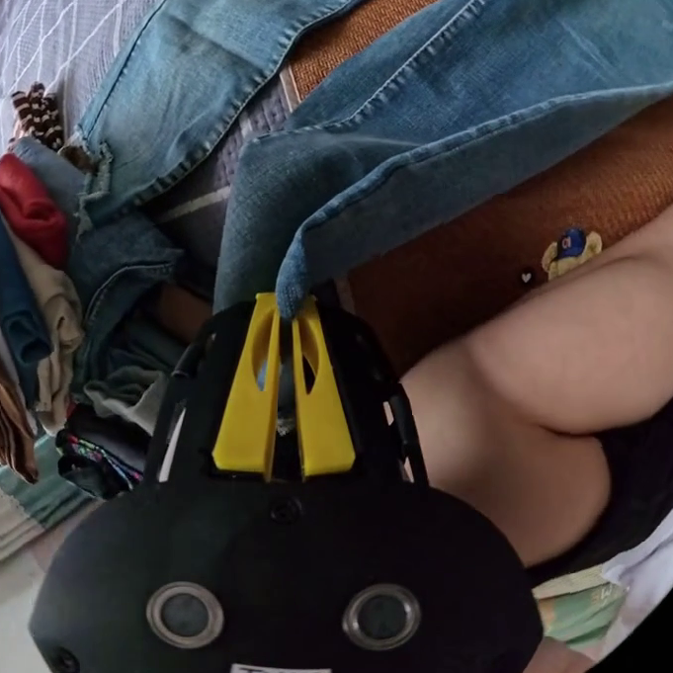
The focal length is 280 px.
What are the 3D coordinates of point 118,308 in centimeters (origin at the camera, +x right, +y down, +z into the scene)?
(-30.1, -3.0, 30.6)

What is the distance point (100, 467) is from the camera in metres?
0.270

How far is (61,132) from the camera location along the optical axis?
1.027 ft

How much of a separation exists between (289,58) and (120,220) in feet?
0.999

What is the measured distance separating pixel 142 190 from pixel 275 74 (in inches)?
9.04

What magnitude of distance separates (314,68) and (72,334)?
0.438 m

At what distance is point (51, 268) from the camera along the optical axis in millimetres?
204

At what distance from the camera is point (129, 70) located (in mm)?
241

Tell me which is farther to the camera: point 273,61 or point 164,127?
point 164,127

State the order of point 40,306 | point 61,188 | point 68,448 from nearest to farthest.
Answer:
point 40,306, point 61,188, point 68,448

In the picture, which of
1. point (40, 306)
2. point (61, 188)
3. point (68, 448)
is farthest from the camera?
point (68, 448)

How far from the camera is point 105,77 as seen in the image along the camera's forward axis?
0.810 ft

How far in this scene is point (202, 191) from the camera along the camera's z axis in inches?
12.64

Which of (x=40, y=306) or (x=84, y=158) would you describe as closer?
(x=40, y=306)

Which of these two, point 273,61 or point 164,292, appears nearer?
point 273,61

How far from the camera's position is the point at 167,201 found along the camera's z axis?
33.9cm

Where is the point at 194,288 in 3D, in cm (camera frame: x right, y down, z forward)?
(-20.6, -6.7, 36.4)

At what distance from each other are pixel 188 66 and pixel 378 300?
43.1cm

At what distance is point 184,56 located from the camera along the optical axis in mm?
226

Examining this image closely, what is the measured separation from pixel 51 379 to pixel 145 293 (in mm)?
225

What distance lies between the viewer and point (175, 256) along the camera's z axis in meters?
0.298

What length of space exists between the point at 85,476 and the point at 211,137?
1.654 ft

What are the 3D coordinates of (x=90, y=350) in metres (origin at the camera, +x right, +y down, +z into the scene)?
(-0.368, 0.035, 0.315)
